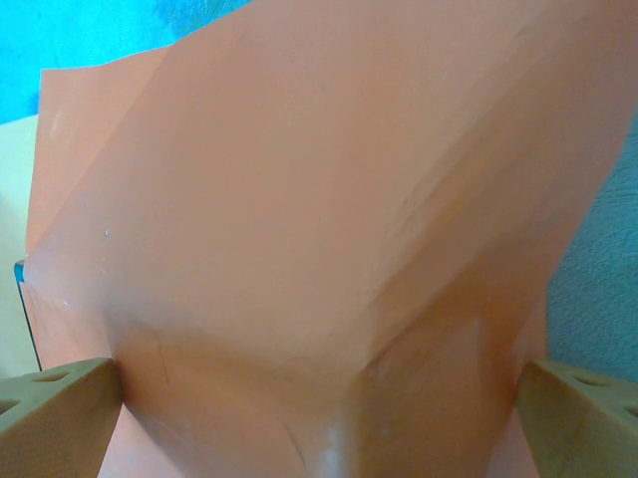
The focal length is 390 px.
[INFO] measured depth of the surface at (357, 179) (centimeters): 7.4
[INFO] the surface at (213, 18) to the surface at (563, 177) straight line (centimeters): 13.1
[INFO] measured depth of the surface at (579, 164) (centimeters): 7.8
